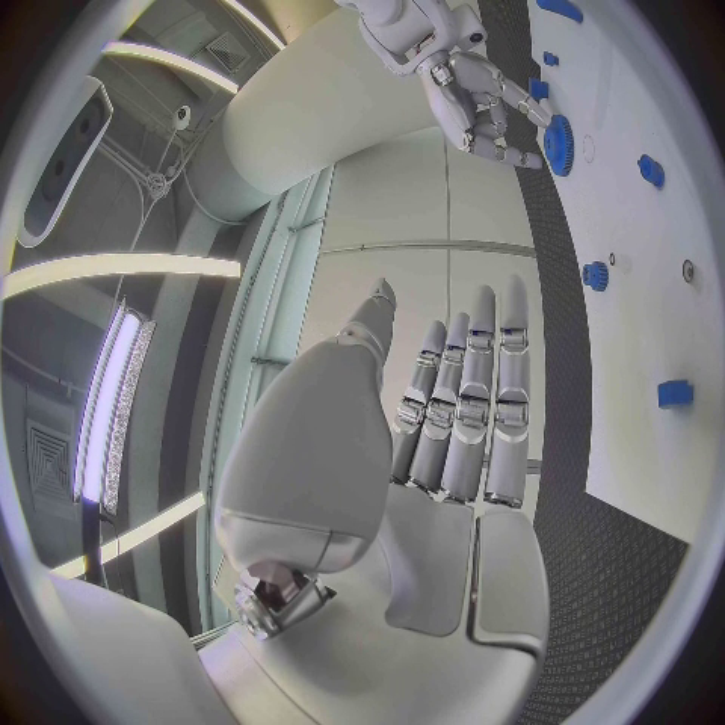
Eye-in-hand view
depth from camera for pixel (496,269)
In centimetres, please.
89.7
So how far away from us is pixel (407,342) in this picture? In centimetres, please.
102.1
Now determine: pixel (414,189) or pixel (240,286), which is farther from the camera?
pixel (240,286)
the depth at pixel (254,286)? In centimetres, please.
172.7
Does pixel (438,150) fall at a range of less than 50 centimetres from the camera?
no
